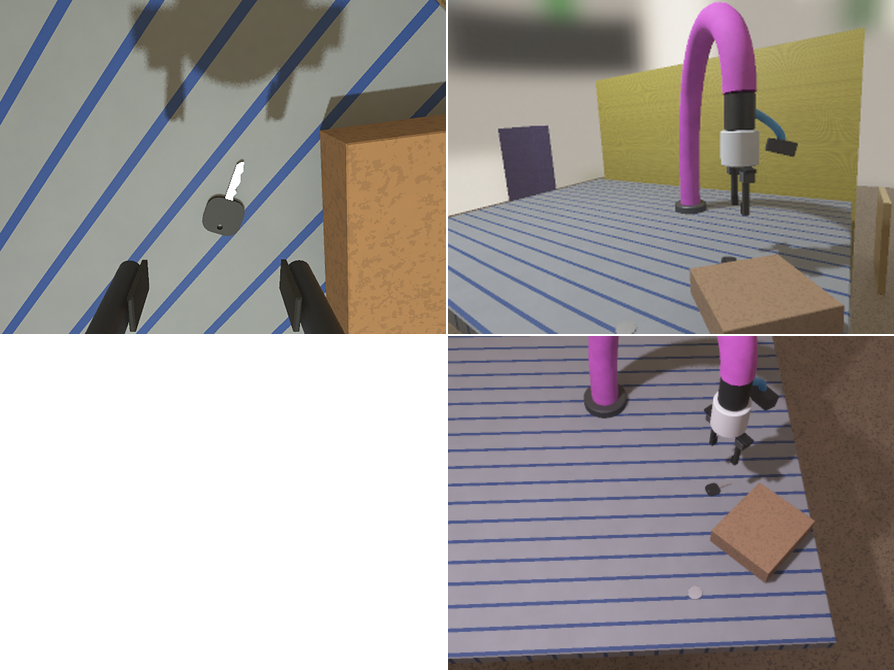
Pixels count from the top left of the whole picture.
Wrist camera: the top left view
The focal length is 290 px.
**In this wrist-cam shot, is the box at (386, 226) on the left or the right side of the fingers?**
right

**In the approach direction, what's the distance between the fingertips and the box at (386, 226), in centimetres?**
5.2 centimetres

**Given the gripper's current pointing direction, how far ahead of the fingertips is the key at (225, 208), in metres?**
0.089 metres

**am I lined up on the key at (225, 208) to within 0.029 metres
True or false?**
true

